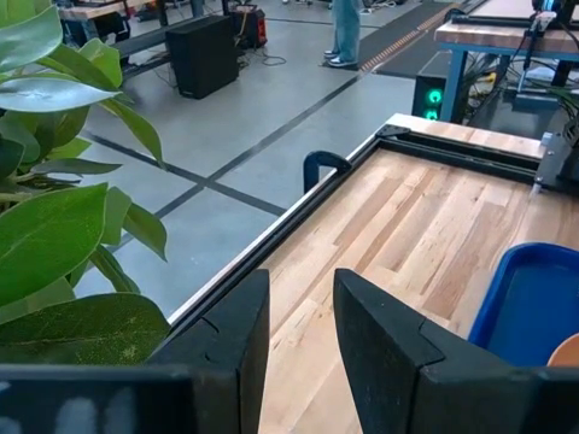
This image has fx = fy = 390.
Query: Can you estimate how far the spot at 264,148 is from the spot at 18,345?
[A] 125 cm
[B] 283 cm
[C] 425 cm
[D] 188 cm
Result: [B] 283 cm
Query: Can you tell how far the spot at 18,345 is from the camera?
[A] 9 cm
[B] 5 cm
Result: [A] 9 cm
Query: i need the depth for the spot at 243,115
[A] 1063 cm
[B] 599 cm
[C] 338 cm
Result: [C] 338 cm
